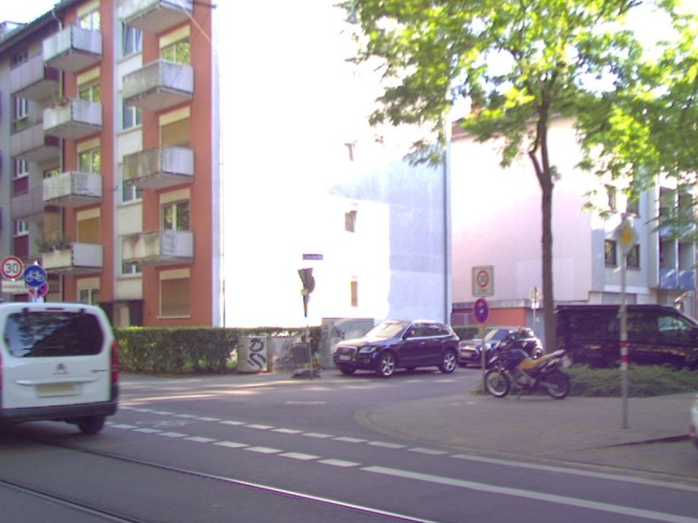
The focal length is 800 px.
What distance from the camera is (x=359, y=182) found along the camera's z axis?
32.1m

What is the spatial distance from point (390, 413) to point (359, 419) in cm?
100

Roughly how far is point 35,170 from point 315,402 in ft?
88.5

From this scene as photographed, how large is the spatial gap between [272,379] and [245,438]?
40.8ft

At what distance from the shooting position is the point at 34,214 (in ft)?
119

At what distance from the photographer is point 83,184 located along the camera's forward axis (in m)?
32.8

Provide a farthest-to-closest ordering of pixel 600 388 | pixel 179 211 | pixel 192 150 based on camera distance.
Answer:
pixel 179 211 > pixel 192 150 > pixel 600 388

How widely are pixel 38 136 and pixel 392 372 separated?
20838 millimetres

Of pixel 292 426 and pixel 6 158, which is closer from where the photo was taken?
pixel 292 426

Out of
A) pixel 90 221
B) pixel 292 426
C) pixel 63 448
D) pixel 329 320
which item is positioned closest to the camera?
pixel 63 448

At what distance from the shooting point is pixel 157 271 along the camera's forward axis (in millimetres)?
29845

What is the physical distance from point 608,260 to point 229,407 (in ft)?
96.2

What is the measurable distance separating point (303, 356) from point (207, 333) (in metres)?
3.16

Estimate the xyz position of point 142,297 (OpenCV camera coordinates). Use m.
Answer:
(-7.55, 1.34, 30.59)

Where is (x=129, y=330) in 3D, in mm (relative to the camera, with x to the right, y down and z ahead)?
(-2831, 892, 10809)

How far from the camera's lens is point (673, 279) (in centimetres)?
4334

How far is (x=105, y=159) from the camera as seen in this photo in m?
33.2

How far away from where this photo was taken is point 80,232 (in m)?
34.7

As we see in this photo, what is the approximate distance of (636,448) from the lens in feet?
31.3

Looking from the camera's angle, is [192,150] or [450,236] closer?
[192,150]

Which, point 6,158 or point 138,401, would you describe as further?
point 6,158

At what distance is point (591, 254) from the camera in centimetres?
3817

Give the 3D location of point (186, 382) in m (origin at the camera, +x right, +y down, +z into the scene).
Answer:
(-4.44, 3.29, 22.65)
